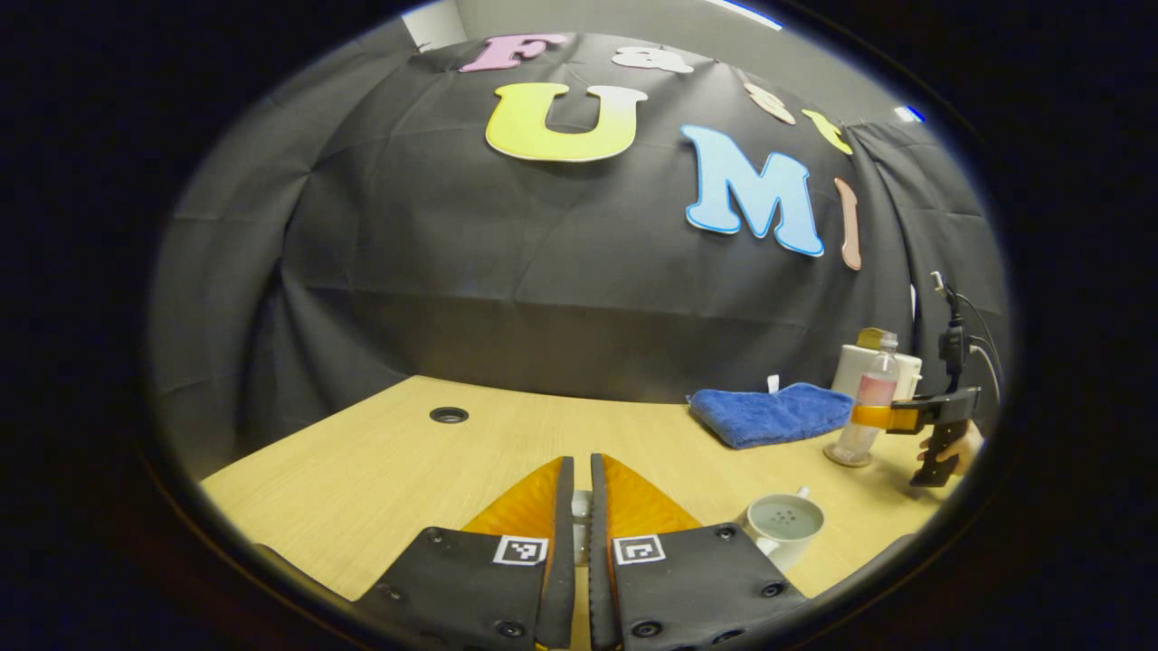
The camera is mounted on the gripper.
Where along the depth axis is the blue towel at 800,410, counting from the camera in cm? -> 40.4 centimeters
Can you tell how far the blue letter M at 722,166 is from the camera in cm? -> 47.3 centimeters
